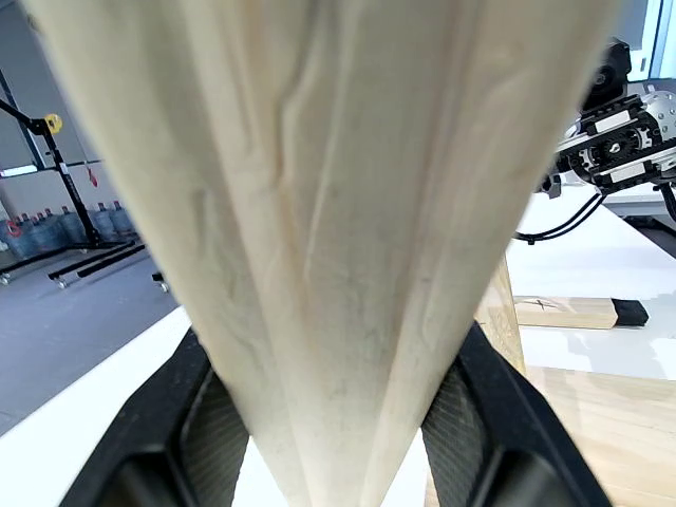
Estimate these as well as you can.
Query: How far back from the lens is the leg at pixel <338, 211>? In centimetres, please.
Result: 4.9cm
Query: I want to know how far the spot at <461, 223> is from the camera. In centimetres, please.
Result: 4.8cm
Query: For this photo, is the spot at <457, 351> or the spot at <568, 171> closer to the camera?
Result: The spot at <457, 351>
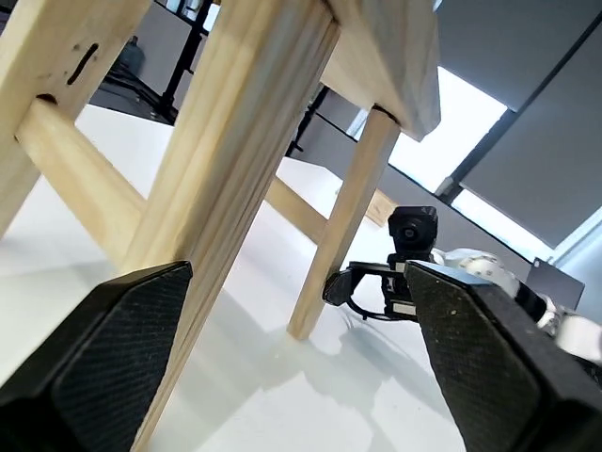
Query: How far back from the lens is the crossbar at pixel <76, 184>? In centimetres, please.
Result: 15.6cm
Query: I want to know how far the spot at <261, 398> is from the camera. In centimetres, please.
Result: 22.2cm
Query: For this photo, is the spot at <83, 201> or the spot at <324, 272> closer to the camera?
Result: The spot at <83, 201>
